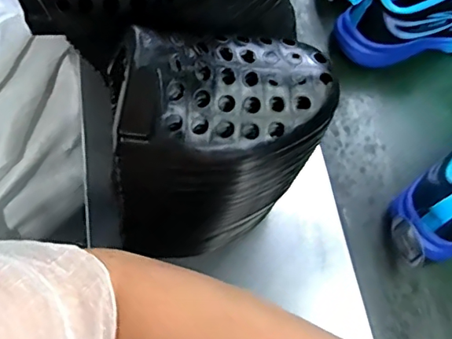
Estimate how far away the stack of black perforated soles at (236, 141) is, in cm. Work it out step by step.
Edge pixels: (111, 87), (339, 87)
Physical size ≈ 16.8 cm
Size in pixels = 339 - 111 = 228 px
Focal length ≈ 520 px
Distance from the camera = focal length · physical size / size in pixels = 520 · 16.8 / 228 = 38.3 cm
